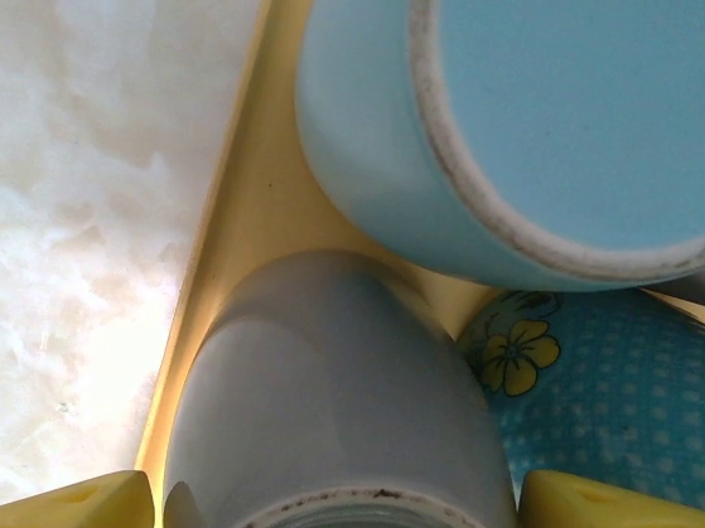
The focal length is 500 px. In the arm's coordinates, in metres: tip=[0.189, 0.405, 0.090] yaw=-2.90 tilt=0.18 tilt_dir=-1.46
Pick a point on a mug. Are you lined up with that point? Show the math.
Mug: pixel (338, 475)
Going straight down, the gripper lands at: (337, 495)
Error right in the image ≈ 0.000 m
Error up in the image ≈ 0.017 m
Image right, in the arm's axes = (cos(yaw), sin(yaw)) = (cos(-2.90), sin(-2.90)) = (-0.971, -0.239)
Image up, in the arm's axes = (-sin(yaw), cos(yaw)) = (0.239, -0.971)
Move = error right × image right + error up × image up = 0.000 × (-0.971, -0.239) + 0.017 × (0.239, -0.971) = (0.004, -0.017) m
Target = tip + move = (0.189, 0.405) + (0.004, -0.017) = (0.193, 0.388) m
Distance to move = √(0.004² + (-0.017)²) = 0.017 m
Lined up (within 0.02 m)? 0.017 < 0.02, so yes
